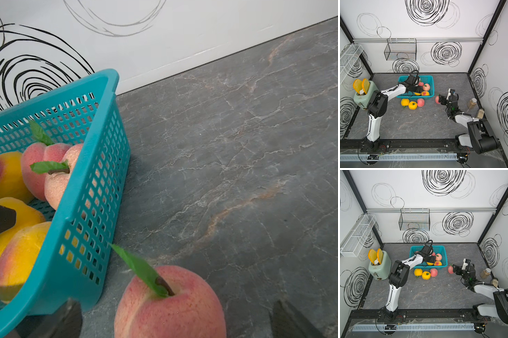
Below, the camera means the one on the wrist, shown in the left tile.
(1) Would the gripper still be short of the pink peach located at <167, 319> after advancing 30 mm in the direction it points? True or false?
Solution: false
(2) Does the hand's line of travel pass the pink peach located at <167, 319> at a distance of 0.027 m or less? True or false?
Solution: false
